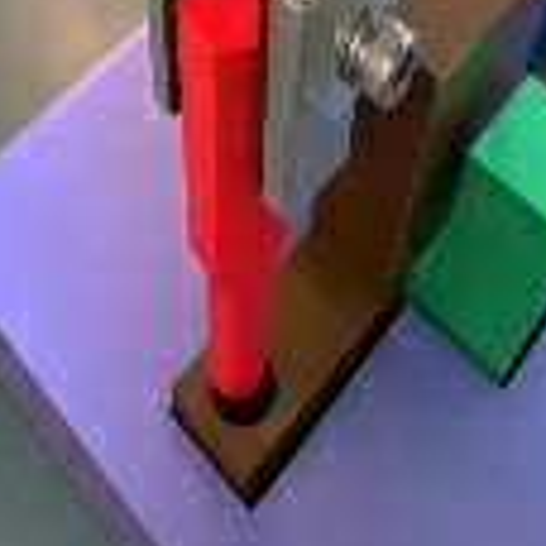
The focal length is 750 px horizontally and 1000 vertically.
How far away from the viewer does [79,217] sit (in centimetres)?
24.8

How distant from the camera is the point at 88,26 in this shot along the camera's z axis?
0.362m

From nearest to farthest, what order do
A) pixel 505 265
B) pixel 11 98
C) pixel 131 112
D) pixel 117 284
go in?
pixel 505 265, pixel 117 284, pixel 131 112, pixel 11 98

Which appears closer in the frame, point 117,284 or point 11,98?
point 117,284

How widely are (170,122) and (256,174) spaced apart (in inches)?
4.78

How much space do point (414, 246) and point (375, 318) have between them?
0.020 metres

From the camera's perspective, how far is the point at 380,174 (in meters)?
0.203

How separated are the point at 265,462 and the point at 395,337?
5.4 centimetres

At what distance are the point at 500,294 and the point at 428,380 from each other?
0.031 m

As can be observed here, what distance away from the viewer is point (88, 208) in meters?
0.250

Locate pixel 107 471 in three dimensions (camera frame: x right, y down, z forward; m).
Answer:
(-0.047, 0.043, 0.211)

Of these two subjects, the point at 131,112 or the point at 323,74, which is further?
the point at 131,112

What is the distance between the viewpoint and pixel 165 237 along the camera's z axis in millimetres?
247

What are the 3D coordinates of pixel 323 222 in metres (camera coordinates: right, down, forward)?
(0.015, -0.012, 0.234)

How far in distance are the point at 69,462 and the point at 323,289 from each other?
0.096 metres

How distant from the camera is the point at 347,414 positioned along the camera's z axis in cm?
22.5

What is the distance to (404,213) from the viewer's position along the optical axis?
0.204 m

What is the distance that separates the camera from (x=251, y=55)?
134 millimetres

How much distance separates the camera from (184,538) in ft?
0.672

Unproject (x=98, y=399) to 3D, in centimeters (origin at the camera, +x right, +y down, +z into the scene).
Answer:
(-5.2, 2.8, 22.0)

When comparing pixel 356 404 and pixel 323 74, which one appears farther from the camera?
pixel 356 404

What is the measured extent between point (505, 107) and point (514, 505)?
0.083 metres

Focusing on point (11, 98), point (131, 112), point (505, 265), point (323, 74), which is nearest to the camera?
point (323, 74)
